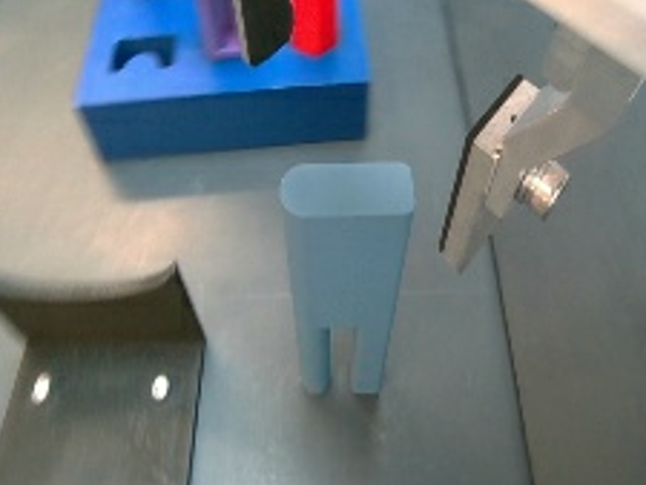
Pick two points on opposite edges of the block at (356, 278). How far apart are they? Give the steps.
True span ≈ 4.9 cm
Endpoints: (291, 278), (400, 278)
Apparent span = 400 − 291 = 109 px
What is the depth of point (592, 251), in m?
0.28
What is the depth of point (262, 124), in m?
0.37
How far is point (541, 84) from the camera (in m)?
0.34
